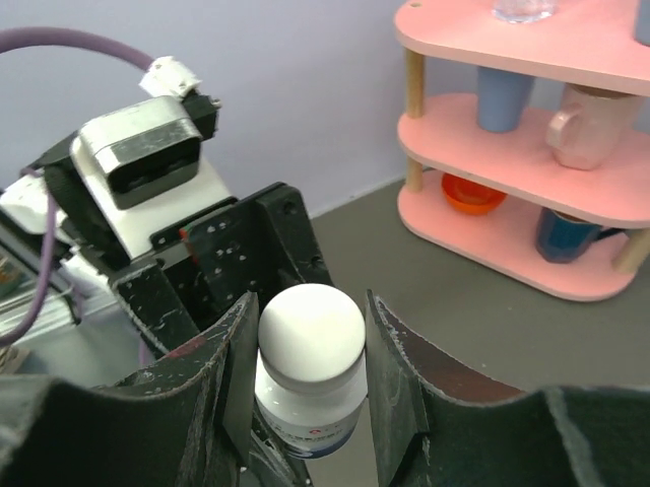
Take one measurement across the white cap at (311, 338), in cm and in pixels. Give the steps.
Real size ~ 3.6 cm
Edge pixels: (311, 284), (311, 384)
Size in the image = 384 - 284 = 100 px
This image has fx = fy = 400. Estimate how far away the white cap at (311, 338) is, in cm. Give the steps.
Depth = focal length * real size / size in the image = 400 * 3.6 / 100 = 14.4 cm
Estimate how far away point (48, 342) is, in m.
0.716
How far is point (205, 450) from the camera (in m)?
0.063
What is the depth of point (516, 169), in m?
0.536
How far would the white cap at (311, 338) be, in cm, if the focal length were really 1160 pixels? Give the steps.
Depth = focal length * real size / size in the image = 1160 * 3.6 / 100 = 41.8 cm
